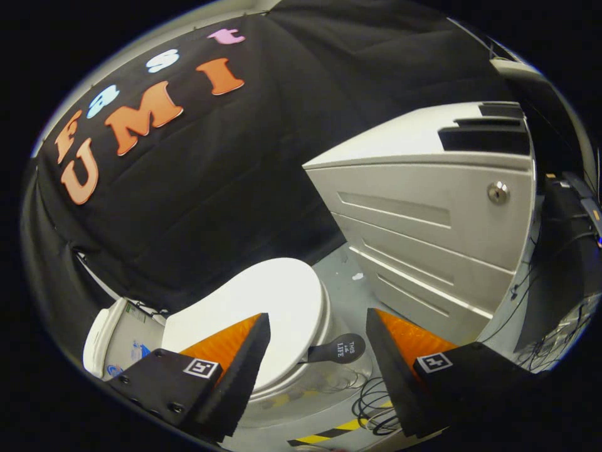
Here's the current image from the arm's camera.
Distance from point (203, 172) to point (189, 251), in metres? 0.409 m
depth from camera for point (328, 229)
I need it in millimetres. 1086 mm
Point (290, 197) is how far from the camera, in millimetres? 959 mm
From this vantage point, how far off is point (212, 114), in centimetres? 71.9 cm
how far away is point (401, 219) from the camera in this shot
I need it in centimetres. 23.4 cm
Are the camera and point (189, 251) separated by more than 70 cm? yes
